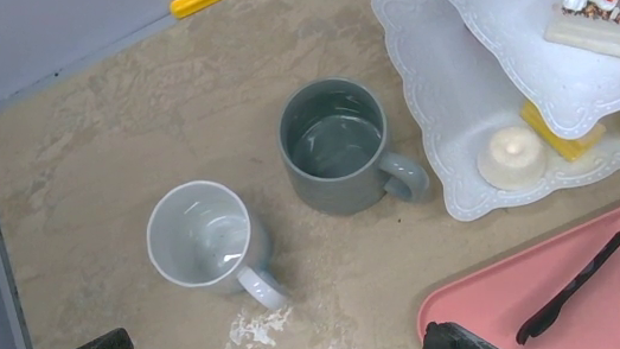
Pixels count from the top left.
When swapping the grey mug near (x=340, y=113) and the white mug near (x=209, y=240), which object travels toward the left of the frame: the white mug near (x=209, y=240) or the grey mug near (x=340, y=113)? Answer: the grey mug
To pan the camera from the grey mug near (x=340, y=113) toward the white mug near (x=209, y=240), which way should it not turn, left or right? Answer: right
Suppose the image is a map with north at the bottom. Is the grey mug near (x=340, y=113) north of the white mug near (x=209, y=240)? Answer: no
